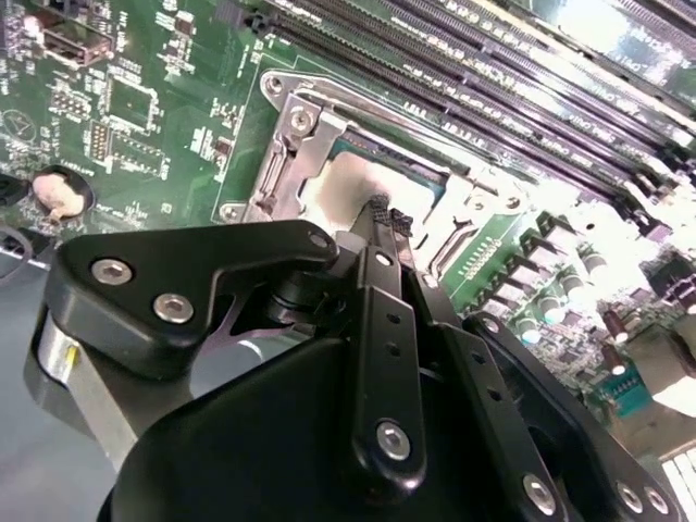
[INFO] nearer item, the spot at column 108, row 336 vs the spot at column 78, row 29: The spot at column 108, row 336.
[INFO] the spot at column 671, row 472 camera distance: 18.1 centimetres.
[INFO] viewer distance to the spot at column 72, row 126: 16.0 centimetres.
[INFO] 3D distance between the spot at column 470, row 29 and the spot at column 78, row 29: 12.0 centimetres.
